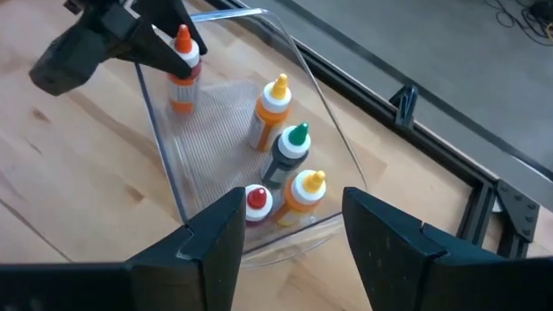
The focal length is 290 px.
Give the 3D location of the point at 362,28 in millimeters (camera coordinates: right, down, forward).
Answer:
(534, -789, 1794)

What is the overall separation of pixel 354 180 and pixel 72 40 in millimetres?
316

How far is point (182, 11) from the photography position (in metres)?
0.261

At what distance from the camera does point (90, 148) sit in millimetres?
319

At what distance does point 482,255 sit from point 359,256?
39 mm

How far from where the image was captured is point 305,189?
0.243 meters

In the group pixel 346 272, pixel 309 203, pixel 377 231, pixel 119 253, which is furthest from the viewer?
pixel 346 272

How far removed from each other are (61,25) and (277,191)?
1.174 ft

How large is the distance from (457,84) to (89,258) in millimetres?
2029

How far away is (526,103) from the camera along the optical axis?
1.813 m

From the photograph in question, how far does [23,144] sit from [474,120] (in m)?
1.969

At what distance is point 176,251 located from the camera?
0.062 m

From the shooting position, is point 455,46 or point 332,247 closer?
point 332,247

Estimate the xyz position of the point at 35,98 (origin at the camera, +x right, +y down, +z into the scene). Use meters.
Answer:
(-0.278, -0.065, 0.329)

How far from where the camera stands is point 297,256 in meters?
0.318

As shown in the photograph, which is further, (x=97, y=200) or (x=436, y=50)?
(x=436, y=50)

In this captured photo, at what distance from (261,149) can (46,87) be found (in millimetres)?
217

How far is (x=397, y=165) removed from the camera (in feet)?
1.291

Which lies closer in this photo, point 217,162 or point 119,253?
point 119,253

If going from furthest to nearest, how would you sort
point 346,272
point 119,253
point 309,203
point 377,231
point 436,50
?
point 436,50 → point 346,272 → point 119,253 → point 309,203 → point 377,231

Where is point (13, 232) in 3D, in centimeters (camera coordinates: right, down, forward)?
(-25.0, 7.4, 27.2)

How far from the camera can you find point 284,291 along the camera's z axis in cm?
30.1

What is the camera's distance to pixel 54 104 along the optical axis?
331 mm
